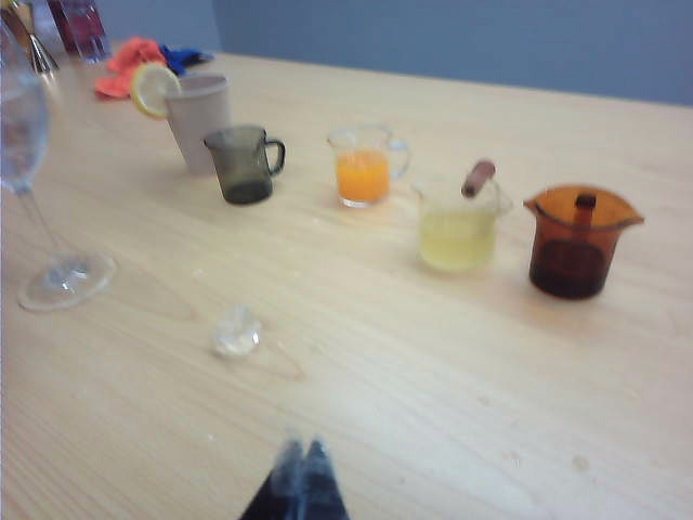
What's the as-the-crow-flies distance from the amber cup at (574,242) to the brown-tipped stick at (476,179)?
Approx. 4.3 inches.

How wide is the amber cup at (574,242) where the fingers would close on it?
Approx. 2.3 inches.

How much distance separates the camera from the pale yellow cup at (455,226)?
Approx. 14.2 inches.

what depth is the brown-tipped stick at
Approx. 15.6 inches.

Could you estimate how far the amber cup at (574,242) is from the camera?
Approx. 12.3 inches.

